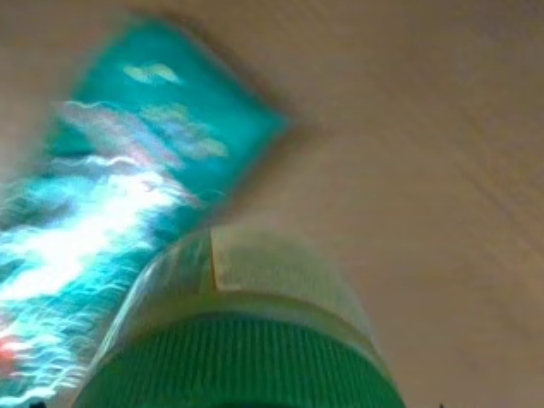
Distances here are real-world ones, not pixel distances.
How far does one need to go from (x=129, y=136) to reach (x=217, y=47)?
78mm

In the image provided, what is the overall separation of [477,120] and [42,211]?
0.261 m

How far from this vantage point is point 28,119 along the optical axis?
1.290 feet

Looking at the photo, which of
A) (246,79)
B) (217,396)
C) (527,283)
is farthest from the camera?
(246,79)

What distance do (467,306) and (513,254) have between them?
3.1 cm

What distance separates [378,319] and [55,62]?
0.939 feet

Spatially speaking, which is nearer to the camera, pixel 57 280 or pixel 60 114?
pixel 57 280

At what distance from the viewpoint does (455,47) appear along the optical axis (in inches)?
11.63

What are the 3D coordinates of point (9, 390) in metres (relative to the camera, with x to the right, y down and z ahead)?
(-0.174, 0.123, 0.347)

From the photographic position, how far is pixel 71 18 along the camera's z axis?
399mm

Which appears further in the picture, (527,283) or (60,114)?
(60,114)

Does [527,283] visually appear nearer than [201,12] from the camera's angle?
Yes

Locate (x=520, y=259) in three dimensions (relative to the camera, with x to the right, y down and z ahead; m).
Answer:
(0.113, 0.026, 0.262)

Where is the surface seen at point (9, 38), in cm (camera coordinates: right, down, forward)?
(-20.1, -12.6, 41.8)

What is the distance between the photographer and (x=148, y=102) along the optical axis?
0.327 m

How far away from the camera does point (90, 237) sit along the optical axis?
1.071 feet

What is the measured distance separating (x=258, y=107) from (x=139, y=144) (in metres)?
0.072

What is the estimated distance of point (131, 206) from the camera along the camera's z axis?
1.040 ft

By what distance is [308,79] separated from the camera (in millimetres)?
321

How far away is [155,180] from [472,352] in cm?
18.7

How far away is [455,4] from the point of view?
11.83 inches

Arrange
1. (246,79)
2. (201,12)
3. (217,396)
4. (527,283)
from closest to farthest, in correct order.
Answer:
(217,396) → (527,283) → (246,79) → (201,12)

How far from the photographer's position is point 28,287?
34.0cm
